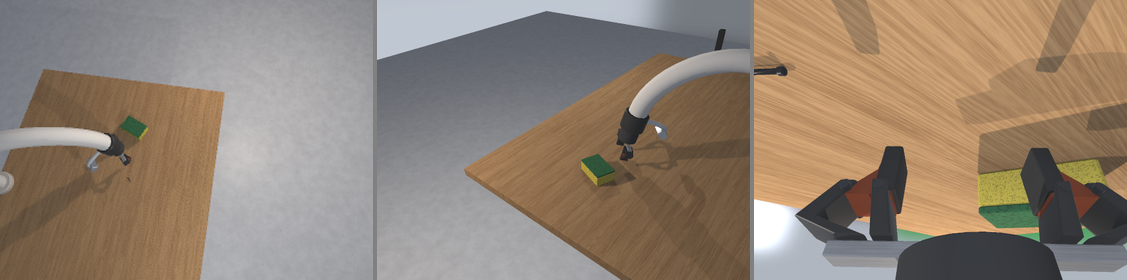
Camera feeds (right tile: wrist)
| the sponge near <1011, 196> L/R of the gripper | right |
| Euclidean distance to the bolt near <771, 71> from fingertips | 4in |
